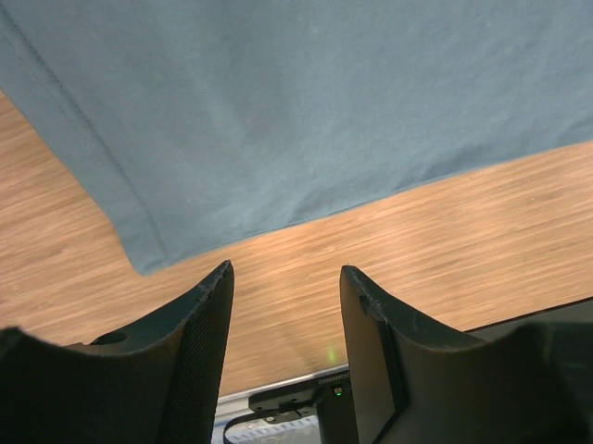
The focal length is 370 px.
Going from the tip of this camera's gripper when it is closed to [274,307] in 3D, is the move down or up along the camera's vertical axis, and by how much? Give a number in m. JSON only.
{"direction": "down", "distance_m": 0.048}

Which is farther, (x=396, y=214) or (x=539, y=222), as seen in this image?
(x=539, y=222)

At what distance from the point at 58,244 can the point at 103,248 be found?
0.025 m

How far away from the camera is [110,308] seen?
10.57 inches

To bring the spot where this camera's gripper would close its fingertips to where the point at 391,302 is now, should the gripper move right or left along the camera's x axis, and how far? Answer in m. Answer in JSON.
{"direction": "right", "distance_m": 0.029}

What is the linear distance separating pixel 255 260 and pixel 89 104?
0.438 feet

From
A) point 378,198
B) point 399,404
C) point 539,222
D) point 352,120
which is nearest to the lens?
point 399,404

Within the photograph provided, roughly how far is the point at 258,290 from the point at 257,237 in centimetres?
5.5

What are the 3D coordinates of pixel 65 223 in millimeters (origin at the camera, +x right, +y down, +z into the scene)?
(-136, 0, 211)

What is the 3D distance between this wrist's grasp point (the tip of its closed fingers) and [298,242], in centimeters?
9.3

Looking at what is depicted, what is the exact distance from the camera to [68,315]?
269mm

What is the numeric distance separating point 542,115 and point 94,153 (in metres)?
0.236

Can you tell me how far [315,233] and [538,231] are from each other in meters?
0.164

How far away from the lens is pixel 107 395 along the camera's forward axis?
0.052 m

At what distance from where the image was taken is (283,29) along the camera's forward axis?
15.3 centimetres

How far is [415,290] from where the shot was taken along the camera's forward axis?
0.293 m

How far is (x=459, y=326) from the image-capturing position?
339mm

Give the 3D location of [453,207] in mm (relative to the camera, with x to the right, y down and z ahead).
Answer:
(101, -11, 235)

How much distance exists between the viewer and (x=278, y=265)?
0.836 feet

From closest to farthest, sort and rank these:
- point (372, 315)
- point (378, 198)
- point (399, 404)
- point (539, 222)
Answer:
point (399, 404) < point (372, 315) < point (378, 198) < point (539, 222)

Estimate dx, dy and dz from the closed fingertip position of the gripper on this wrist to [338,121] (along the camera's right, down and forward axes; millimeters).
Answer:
(24, -70, 36)

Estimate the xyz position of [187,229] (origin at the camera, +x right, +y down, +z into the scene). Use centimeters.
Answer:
(-6.6, 0.4, 21.9)

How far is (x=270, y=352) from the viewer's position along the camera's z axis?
336mm

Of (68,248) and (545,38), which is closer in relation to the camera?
(545,38)

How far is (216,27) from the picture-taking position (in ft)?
0.491

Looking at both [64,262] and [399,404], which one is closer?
[399,404]

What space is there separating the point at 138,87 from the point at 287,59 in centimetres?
6.8
